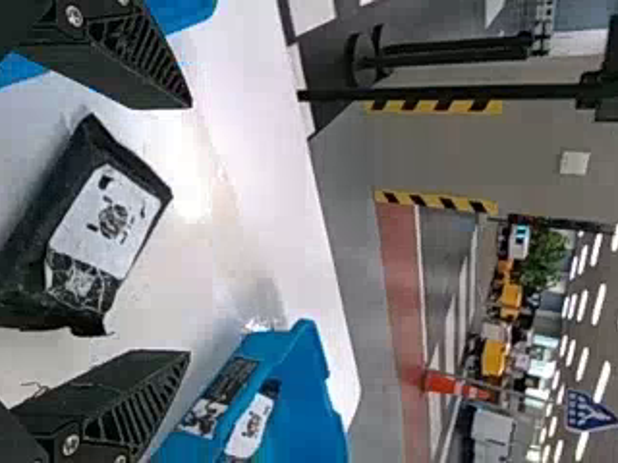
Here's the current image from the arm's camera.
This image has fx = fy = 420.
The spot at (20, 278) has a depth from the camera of 26 cm.
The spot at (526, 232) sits 874 cm from the camera.
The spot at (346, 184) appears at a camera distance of 241 cm.
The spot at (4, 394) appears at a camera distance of 28 cm.
